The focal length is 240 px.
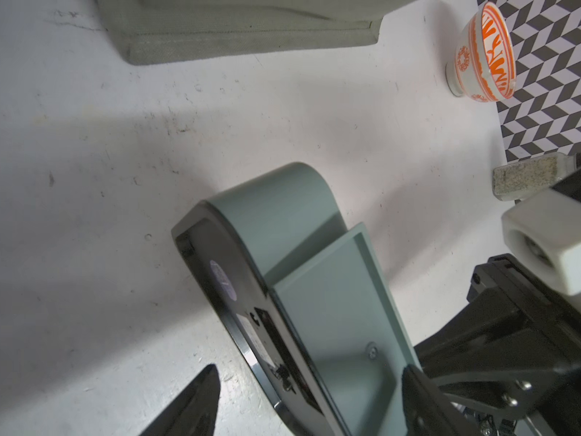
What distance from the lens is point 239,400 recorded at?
0.541 ft

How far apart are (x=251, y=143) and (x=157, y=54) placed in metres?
0.077

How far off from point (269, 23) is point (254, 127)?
7.5 cm

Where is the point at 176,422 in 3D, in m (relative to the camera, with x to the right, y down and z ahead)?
(-0.030, 0.050, 0.061)

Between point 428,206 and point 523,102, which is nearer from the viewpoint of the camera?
point 428,206

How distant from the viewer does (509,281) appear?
15.1cm

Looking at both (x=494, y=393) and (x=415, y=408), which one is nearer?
(x=415, y=408)

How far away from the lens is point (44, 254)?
117 millimetres

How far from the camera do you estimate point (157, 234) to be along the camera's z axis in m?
0.146

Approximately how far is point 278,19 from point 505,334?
0.816 feet

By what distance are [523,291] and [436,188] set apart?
230mm

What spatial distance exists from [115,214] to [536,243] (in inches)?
8.10

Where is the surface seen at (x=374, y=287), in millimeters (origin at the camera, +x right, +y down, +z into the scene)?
(31, 25, 91)

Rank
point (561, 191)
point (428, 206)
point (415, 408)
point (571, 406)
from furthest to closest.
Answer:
point (428, 206)
point (571, 406)
point (561, 191)
point (415, 408)

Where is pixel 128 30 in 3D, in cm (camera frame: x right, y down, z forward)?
(-9.4, -10.1, 14.1)

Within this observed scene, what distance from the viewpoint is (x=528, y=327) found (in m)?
0.131

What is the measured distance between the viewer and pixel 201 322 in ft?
0.509

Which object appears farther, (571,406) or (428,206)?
(428,206)

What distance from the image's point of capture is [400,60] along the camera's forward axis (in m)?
0.329

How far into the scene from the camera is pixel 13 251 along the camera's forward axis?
111 millimetres

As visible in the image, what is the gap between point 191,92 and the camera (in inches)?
6.51

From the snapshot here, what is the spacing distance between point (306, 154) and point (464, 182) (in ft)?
1.061

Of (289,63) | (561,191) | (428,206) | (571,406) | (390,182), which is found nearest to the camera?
(561,191)
